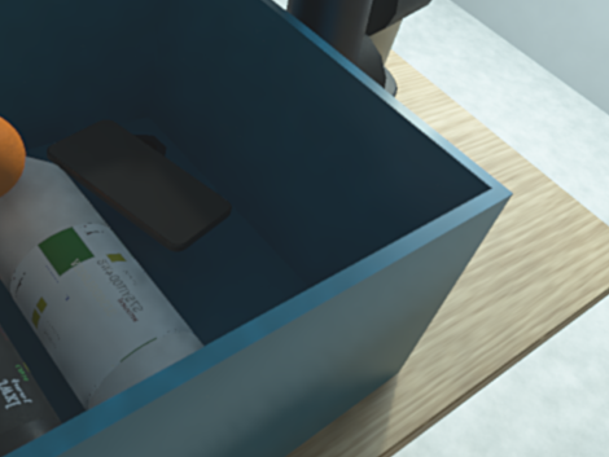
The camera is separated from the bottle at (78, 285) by 47.0 cm.
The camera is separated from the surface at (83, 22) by 60.7 cm.
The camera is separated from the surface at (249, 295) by 61.1 cm.
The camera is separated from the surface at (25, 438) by 39.9 cm.
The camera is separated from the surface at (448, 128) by 89.6 cm.
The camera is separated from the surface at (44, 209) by 50.5 cm.
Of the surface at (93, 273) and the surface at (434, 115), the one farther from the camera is the surface at (434, 115).
